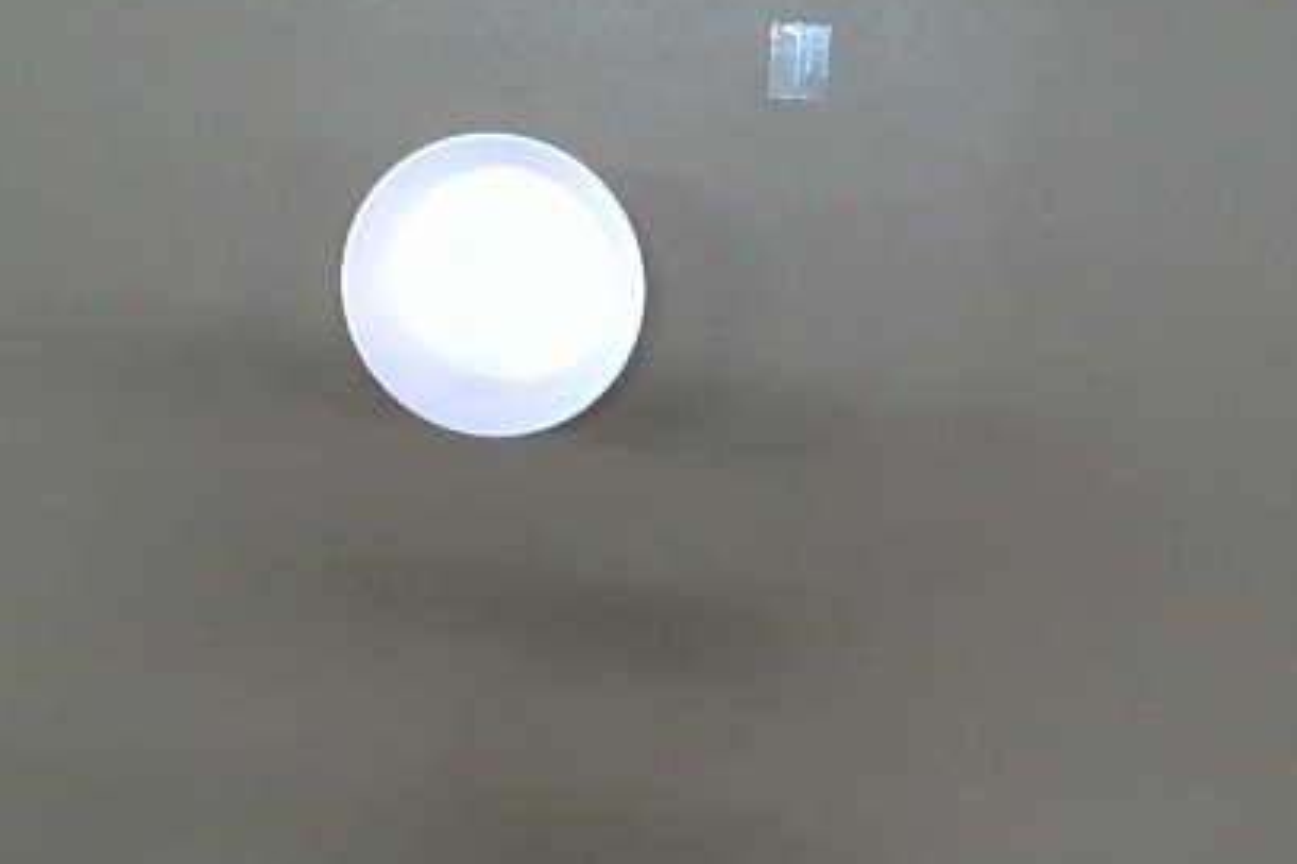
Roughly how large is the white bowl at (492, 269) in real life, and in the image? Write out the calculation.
True size: about 12.3 cm
Edge pixels: (492, 135), (492, 435)
Size in the image = 435 - 135 = 300 px
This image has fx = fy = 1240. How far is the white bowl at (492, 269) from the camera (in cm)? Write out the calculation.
Depth = focal length * true size / size in the image = 1240 * 12.3 / 300 = 50.8 cm
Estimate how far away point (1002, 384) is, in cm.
53.2
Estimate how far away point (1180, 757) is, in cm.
57.7
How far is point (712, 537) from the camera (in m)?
0.551
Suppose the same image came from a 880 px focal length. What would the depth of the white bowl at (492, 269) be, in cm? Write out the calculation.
Depth = focal length * true size / size in the image = 880 * 12.3 / 300 = 36.1 cm
